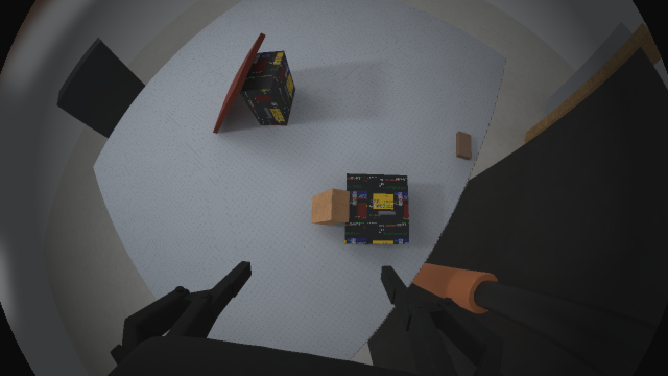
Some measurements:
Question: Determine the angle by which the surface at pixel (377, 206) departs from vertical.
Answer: 90 deg

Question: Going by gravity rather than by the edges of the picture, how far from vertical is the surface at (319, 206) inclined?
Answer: 33 deg

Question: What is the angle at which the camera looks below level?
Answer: 75 deg

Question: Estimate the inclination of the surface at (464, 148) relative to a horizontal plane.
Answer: 1 deg

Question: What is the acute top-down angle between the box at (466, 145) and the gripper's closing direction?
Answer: 77 deg

